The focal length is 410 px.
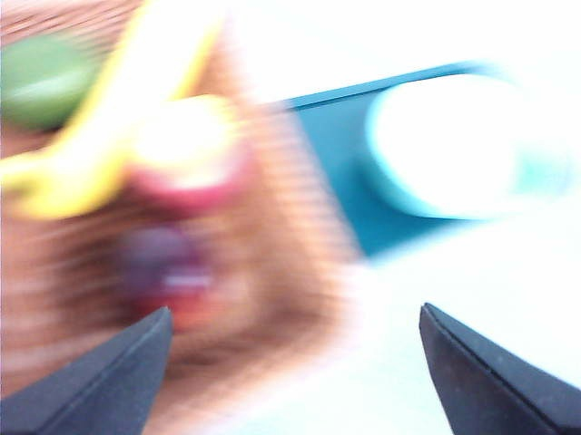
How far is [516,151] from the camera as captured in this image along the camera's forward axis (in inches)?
15.96

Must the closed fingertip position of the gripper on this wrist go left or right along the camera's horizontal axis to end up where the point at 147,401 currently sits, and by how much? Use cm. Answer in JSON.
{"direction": "left", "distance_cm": 4.0}

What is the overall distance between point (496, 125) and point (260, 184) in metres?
0.27

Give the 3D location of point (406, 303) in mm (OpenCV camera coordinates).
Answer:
(84, 66, 318)

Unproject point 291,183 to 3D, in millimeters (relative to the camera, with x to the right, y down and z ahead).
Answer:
(-4, -22, 265)

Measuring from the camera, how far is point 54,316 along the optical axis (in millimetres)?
247

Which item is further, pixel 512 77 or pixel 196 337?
pixel 512 77

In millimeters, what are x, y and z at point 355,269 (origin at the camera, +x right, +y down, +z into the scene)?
(45, 40, 319)

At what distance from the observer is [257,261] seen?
291 millimetres

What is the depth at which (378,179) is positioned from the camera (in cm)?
35.6

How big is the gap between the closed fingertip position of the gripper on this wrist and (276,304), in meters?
0.16

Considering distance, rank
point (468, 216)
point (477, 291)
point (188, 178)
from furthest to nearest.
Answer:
point (468, 216)
point (477, 291)
point (188, 178)

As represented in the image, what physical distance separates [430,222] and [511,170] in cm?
11.1

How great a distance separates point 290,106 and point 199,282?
0.666 ft

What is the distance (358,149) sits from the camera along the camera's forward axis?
1.207 feet

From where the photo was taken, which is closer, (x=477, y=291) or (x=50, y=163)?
(x=50, y=163)

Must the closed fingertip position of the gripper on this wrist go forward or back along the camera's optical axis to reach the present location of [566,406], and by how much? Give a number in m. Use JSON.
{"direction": "back", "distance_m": 0.052}

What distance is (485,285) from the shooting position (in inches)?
13.40

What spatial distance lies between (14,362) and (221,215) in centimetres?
14.9

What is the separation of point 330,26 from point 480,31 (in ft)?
0.62

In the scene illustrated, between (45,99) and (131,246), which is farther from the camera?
(45,99)

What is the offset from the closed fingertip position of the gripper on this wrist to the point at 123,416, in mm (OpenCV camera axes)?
(-41, 16, -28)

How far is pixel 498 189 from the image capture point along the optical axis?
1.237 feet

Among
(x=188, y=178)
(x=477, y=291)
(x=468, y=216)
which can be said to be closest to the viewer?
(x=188, y=178)

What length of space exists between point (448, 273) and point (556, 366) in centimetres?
10.8

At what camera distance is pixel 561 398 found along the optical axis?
0.07 meters

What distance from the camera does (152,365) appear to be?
10.8 cm
